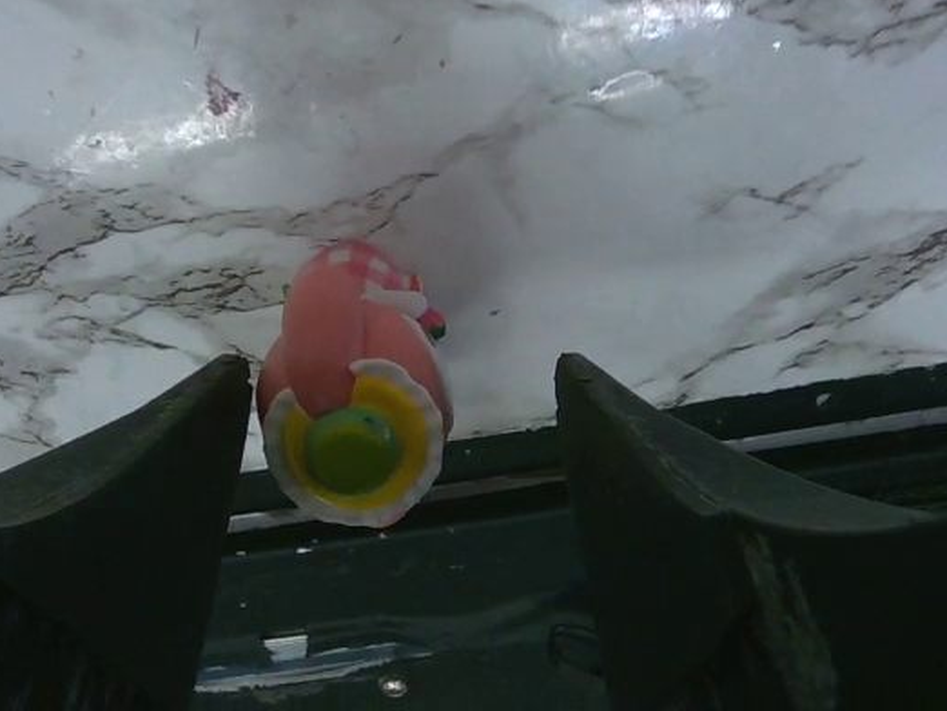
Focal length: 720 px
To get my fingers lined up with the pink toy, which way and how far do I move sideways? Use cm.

left: 0.7

